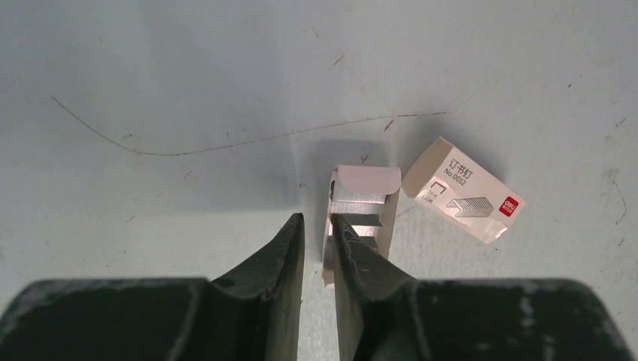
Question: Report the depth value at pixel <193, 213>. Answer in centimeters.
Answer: 15.2 cm.

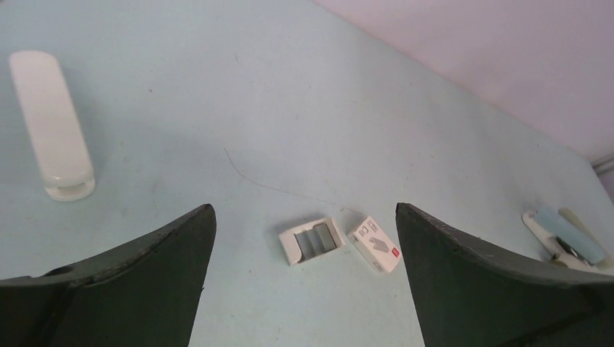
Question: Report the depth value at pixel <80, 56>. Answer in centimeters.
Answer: 28.9 cm.

